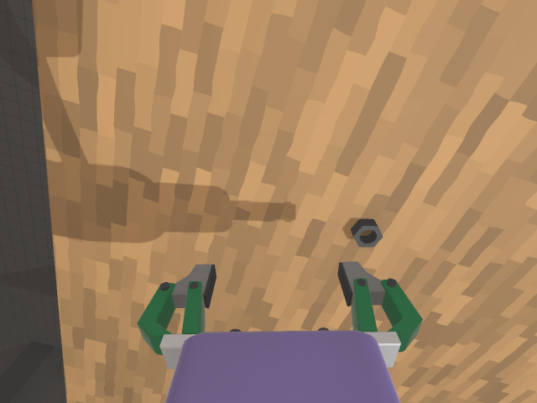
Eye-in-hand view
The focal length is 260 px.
Relative to the end effector, the nut falls on the right.
Seen from the wrist camera, the point at (329, 212) sits off the gripper axis vertically, at 0.4 cm up.
The left/right displacement of the point at (329, 212) relative to the tool tip is 4.2 cm to the right.
